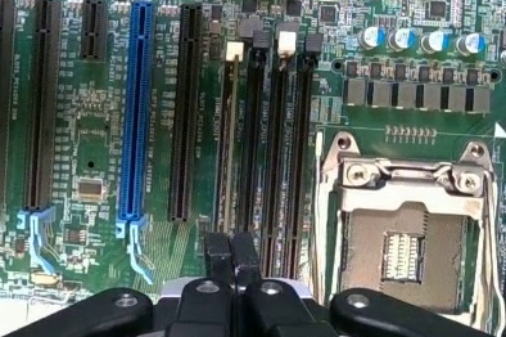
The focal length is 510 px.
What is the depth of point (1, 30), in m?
0.208
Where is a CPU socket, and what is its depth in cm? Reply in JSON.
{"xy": [402, 236], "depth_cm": 21.1}
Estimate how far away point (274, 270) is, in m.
0.212
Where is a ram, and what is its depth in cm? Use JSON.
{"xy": [226, 142], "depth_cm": 21.3}
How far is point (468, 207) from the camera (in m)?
0.203
